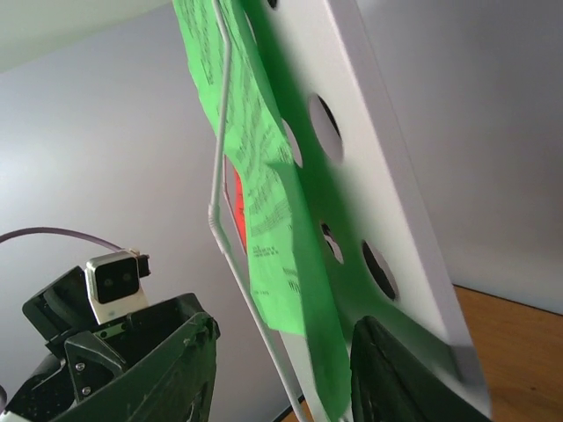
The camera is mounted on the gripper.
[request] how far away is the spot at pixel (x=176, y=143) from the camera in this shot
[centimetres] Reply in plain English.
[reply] From the lens, the spot at pixel (x=176, y=143) is about 77.2 cm away.
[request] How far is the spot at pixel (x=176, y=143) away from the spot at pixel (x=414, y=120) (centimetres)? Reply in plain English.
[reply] The actual distance between the spot at pixel (x=176, y=143) and the spot at pixel (x=414, y=120) is close to 52.0 cm.
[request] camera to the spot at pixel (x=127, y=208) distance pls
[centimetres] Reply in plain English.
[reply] Measured from the camera, the spot at pixel (x=127, y=208) is 73.7 cm away.
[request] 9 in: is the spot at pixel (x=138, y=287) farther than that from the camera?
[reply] yes
